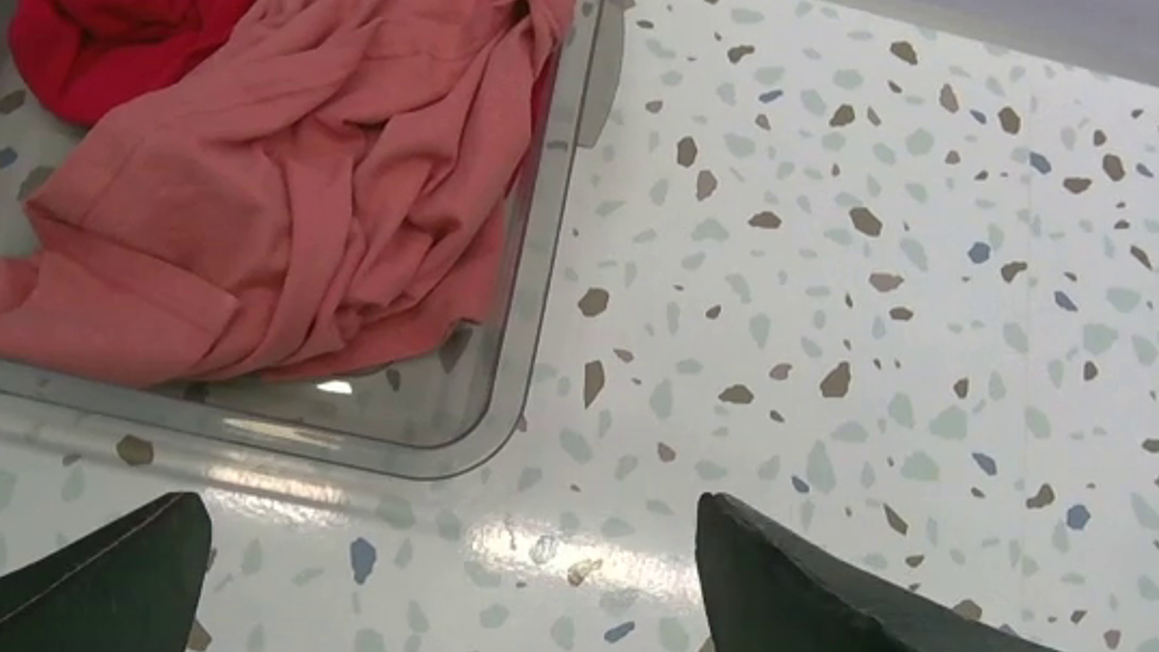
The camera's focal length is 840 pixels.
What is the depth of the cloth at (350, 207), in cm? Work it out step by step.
Actual span ≈ 16.7 cm
Endpoints: (205, 65), (466, 321)
Apparent span = √((466 - 205)² + (321 - 65)²) = 366 px
Depth = focal length · actual span / apparent span = 840 · 16.7 / 366 = 38.3 cm
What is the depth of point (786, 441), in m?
0.448
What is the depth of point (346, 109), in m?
0.399
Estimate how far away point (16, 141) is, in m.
0.450
